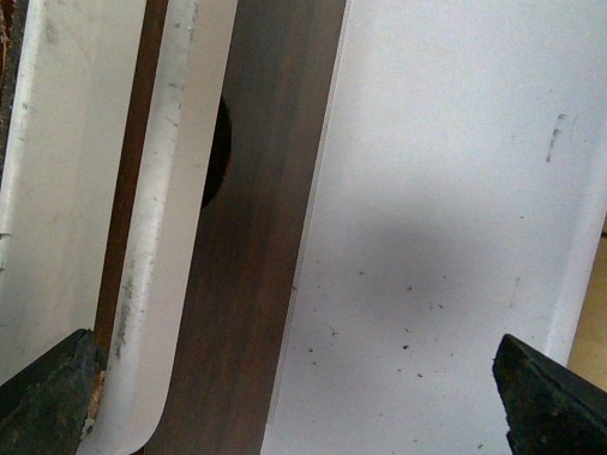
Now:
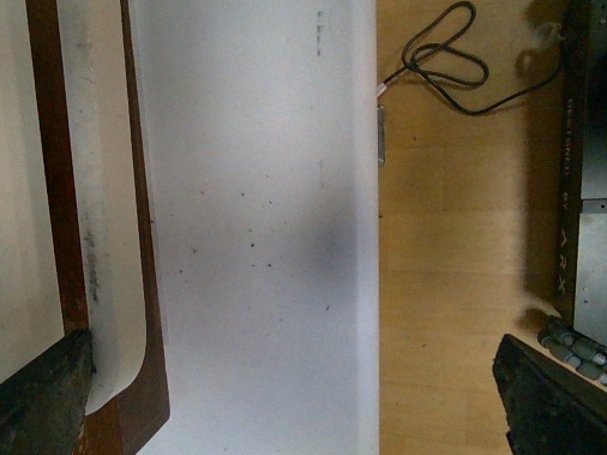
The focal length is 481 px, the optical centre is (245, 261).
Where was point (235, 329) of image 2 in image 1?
[357, 434]
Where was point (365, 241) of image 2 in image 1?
hidden
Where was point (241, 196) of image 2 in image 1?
[407, 290]
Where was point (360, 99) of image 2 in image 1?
[586, 221]
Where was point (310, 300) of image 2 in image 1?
[458, 431]
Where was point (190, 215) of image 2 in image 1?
[339, 293]
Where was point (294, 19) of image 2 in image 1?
[526, 115]
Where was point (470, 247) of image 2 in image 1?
hidden
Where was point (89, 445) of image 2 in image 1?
on the gripper
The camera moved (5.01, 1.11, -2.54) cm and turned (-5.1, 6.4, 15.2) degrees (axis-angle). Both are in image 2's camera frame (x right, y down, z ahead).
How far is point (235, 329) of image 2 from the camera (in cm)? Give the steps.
Same point in image 1: (357, 434)
Lens distortion: small
With the camera's turn undone = (357, 434) rotated by (5.1, -6.4, -15.2) degrees = (334, 358)
Disparity in x = 334 - 235 = 99 px
Pixels from centre = 334 - 245 = 89 px
Depth = (focal length * move right - pixels from centre * move ahead) / disparity = (481 * 5.01 - 89 * (-2.54)) / 99 = (2409.81 - (-226.06)) / 99 = 2635.87 / 99 = 26.6 cm
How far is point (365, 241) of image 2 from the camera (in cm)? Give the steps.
Same point in image 1: hidden, so can't triangulate
Depth ≈ 23.7 cm
